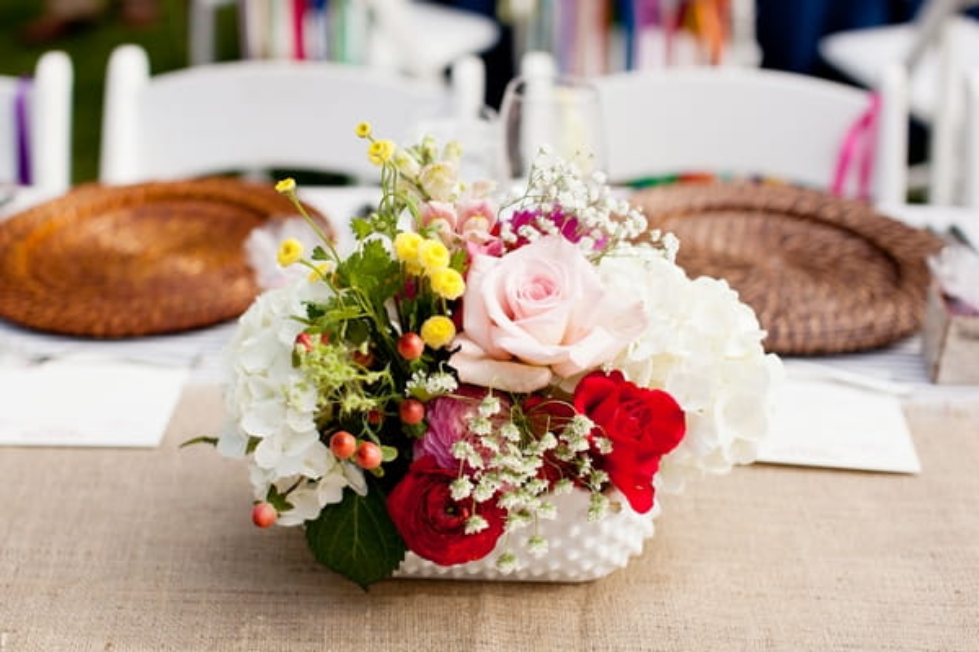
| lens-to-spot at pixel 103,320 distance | 143 cm |
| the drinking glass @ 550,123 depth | 148 cm |
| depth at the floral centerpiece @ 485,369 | 104 cm |
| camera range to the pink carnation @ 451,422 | 104 cm |
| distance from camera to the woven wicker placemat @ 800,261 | 152 cm |
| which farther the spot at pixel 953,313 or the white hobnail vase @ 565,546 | The spot at pixel 953,313 |
